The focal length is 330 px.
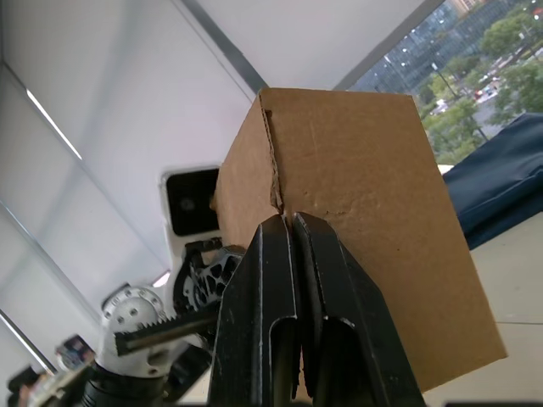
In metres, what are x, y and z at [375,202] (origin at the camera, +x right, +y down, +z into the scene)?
(0.035, -0.001, 0.113)

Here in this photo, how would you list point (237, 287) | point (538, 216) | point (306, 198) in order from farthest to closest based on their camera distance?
point (538, 216)
point (306, 198)
point (237, 287)

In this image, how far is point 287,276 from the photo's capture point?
0.07 metres

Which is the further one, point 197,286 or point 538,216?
point 538,216

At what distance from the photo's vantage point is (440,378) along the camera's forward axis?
104mm

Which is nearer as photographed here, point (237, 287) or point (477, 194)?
point (237, 287)

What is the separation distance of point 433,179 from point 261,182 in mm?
68

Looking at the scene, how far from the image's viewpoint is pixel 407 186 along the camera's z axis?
0.12m

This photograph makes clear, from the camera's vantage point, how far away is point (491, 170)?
0.47 metres

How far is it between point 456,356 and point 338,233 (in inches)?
2.16

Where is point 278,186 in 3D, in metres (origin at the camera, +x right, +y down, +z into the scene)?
(0.002, -0.005, 0.105)

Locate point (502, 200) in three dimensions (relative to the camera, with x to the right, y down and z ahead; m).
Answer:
(0.302, -0.005, 0.428)

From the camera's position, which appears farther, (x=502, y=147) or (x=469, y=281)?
(x=502, y=147)

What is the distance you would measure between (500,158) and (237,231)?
48.6cm

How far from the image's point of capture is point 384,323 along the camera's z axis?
61 millimetres

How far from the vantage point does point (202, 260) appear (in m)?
0.18

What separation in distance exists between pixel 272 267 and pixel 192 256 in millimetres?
125

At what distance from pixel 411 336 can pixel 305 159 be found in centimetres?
6.5

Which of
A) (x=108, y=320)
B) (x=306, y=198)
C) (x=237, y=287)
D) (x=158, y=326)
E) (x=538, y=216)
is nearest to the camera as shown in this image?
(x=237, y=287)

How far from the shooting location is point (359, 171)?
0.12 m

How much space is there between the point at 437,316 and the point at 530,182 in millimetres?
424

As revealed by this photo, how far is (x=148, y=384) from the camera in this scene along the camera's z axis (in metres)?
0.27

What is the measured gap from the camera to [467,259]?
12.1cm
